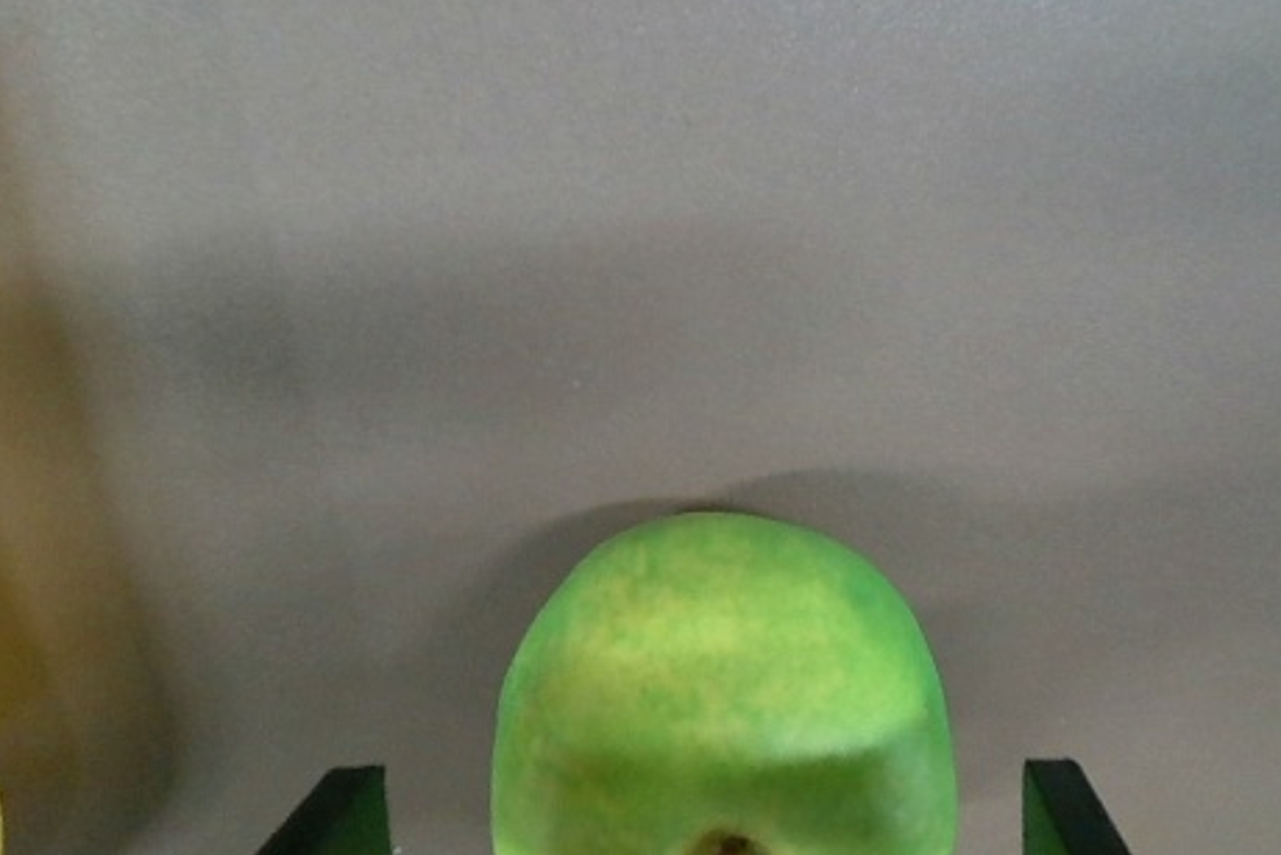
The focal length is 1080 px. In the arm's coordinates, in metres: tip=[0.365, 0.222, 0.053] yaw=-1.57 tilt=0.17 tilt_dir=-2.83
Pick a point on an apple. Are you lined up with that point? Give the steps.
Apple: at (717, 753)
Spot straight below the gripper: (707, 783)
Error right in the picture ≈ 0.002 m
Error up in the picture ≈ 0.012 m
Picture right, in the arm's axes = (cos(yaw), sin(yaw)) = (cos(-1.57), sin(-1.57)) = (0.001, -1.000)
Picture up, in the arm's axes = (-sin(yaw), cos(yaw)) = (1.000, 0.001)
Move = error right × picture right + error up × picture up = 0.002 × (0.001, -1.000) + 0.012 × (1.000, 0.001) = (0.012, -0.002) m
New position = tip + move = (0.365, 0.222) + (0.012, -0.002) = (0.377, 0.220) m
Distance to move = √(0.012² + (-0.002)²) = 0.012 m
Lined up (within 0.02 m)? 0.012 < 0.02, so yes
